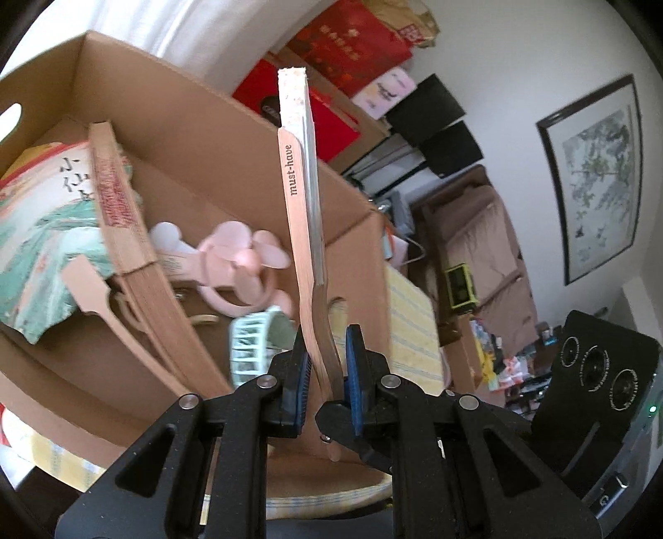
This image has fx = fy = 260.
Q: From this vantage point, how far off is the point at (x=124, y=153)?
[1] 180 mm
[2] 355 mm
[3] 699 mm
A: 1
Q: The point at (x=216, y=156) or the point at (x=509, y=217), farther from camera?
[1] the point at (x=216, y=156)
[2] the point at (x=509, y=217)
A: 2
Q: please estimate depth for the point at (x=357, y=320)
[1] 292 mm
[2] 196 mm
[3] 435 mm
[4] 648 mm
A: 2
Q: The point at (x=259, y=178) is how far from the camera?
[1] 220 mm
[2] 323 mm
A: 1
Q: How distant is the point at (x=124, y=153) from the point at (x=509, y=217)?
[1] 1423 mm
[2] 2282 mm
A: 1
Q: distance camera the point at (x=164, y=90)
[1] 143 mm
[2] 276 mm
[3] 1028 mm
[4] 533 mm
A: 1
